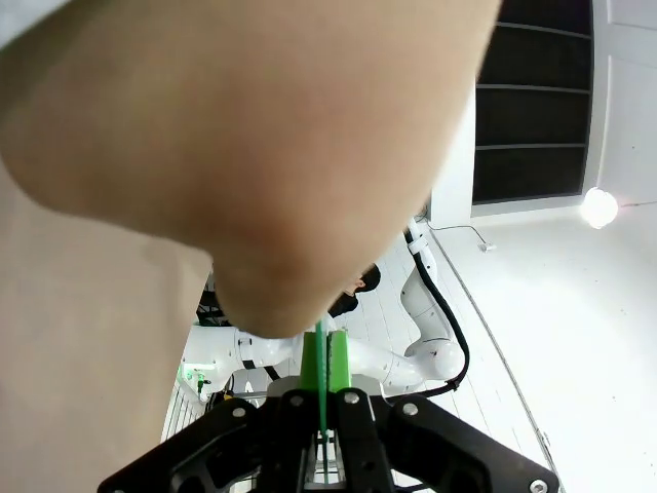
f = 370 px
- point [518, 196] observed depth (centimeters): 515
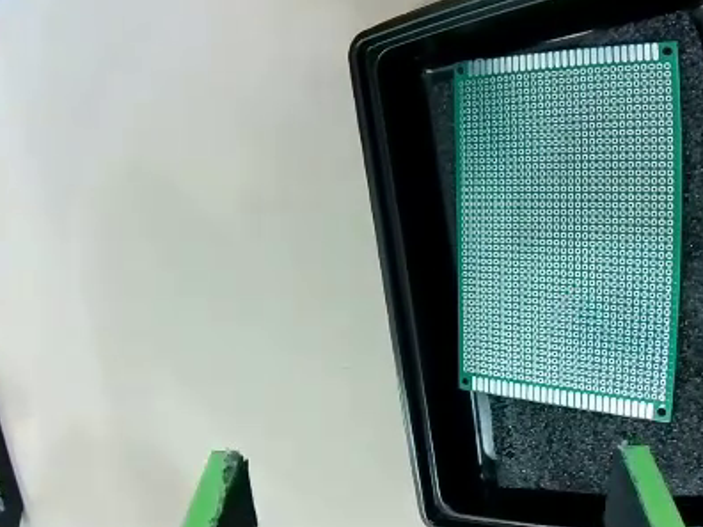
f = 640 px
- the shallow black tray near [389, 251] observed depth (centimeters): 23
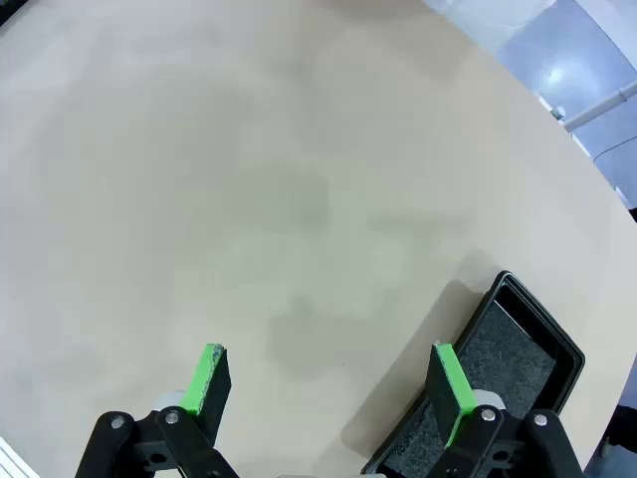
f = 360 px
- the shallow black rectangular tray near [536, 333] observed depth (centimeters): 27
